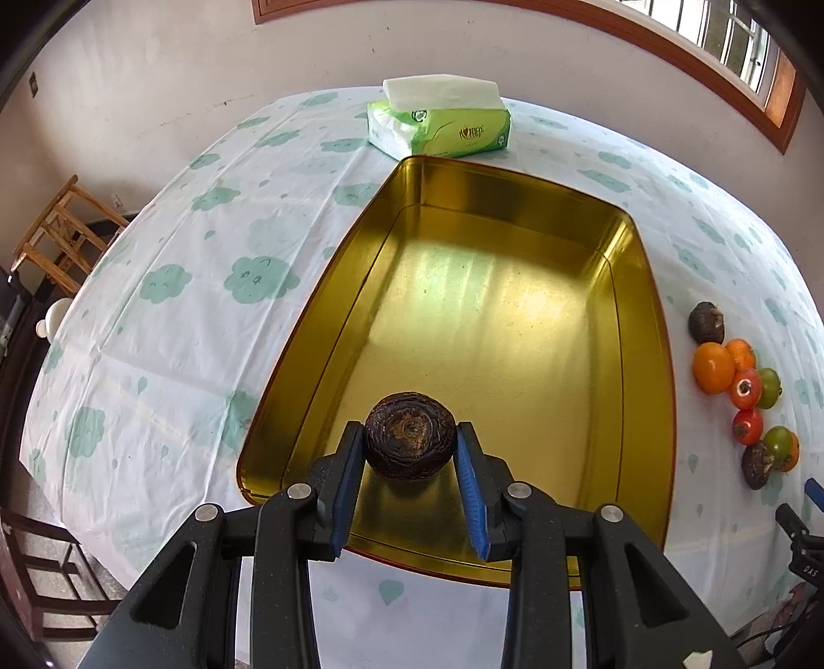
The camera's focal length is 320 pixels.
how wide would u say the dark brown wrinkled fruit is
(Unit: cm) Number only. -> 3.3
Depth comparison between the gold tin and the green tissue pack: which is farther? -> green tissue pack
